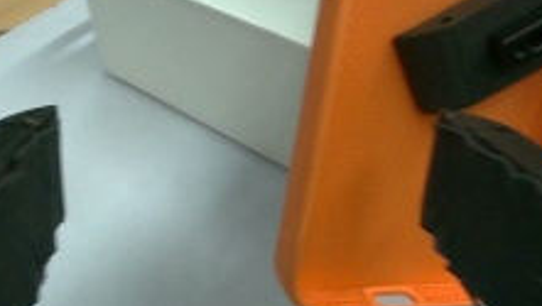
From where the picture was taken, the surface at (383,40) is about 129 millimeters away.
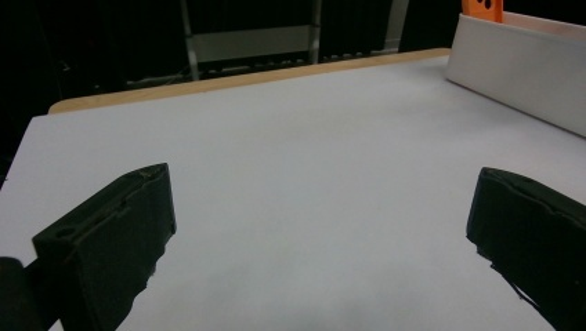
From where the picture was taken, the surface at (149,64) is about 1990 millimeters away.
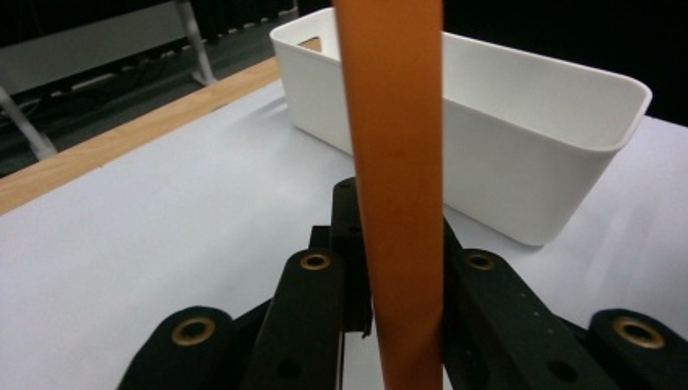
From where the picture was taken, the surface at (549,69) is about 253 millimeters away.
